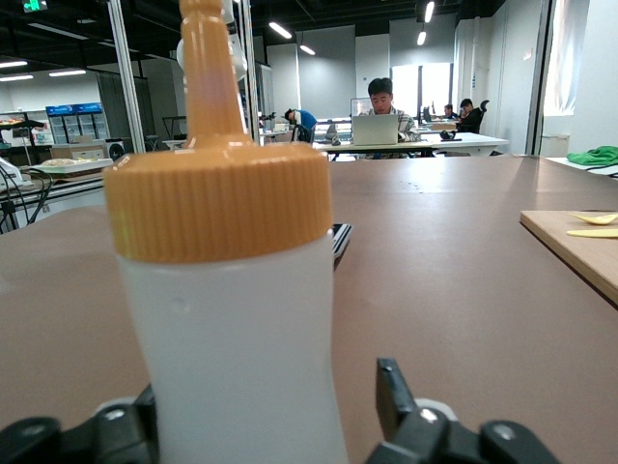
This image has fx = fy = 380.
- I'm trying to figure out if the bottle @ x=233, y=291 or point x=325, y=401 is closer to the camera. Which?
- The bottle @ x=233, y=291, I think.
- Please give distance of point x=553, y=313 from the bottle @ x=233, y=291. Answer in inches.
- That's roughly 13.2in.
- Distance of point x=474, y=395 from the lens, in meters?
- 0.230m from the camera.
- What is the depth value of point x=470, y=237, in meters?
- The camera is 0.531m from point x=470, y=237.
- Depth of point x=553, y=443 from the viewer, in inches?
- 7.6in from the camera.
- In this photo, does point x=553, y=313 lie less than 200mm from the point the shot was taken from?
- No.
